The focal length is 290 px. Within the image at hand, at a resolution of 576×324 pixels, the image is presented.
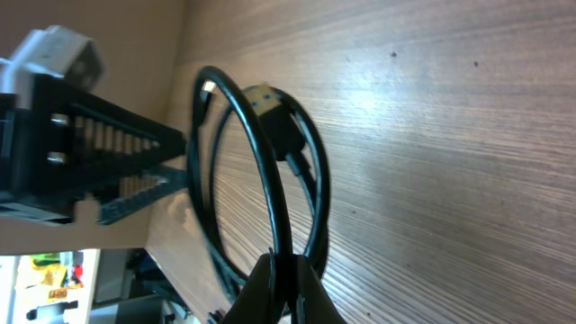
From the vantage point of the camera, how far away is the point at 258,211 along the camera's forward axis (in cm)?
46.3

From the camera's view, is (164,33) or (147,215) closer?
(164,33)

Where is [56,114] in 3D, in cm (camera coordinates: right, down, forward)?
(-12.1, -2.4, 15.2)

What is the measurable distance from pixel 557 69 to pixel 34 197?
34.7 centimetres

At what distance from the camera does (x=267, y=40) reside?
19.23 inches

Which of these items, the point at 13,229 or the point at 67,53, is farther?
the point at 13,229

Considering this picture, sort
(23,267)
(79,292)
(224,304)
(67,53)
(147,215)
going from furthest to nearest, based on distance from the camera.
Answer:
(79,292) > (23,267) > (147,215) > (224,304) > (67,53)

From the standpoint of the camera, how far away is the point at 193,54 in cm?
69.7

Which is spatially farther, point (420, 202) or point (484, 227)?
point (420, 202)

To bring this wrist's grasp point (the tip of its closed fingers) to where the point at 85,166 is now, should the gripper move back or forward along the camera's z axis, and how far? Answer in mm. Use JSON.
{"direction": "forward", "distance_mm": 58}

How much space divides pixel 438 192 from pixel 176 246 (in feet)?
1.911

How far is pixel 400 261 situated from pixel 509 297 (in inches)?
3.53

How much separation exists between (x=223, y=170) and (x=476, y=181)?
1.341ft

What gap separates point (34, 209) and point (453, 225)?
0.306m

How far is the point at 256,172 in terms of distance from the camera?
0.476m

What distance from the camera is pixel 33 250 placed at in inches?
26.07

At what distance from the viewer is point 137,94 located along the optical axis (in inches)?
28.89

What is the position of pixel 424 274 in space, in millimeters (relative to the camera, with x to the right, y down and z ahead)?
(132, 108, 275)

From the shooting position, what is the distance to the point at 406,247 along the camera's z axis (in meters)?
0.289

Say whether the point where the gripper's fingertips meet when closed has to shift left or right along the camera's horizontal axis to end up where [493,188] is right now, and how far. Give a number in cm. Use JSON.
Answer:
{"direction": "right", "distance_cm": 17.4}

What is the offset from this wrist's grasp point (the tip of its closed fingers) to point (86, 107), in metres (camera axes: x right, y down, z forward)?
(-0.109, -0.064, 0.064)

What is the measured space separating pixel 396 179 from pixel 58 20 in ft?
2.431

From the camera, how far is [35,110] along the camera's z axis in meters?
0.144

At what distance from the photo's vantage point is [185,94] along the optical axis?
0.709m

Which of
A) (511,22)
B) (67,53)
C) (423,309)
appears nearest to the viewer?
(67,53)

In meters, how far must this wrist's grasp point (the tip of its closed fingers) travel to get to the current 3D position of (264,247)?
0.366

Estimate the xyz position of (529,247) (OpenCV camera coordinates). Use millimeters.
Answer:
(187, 67, 221)
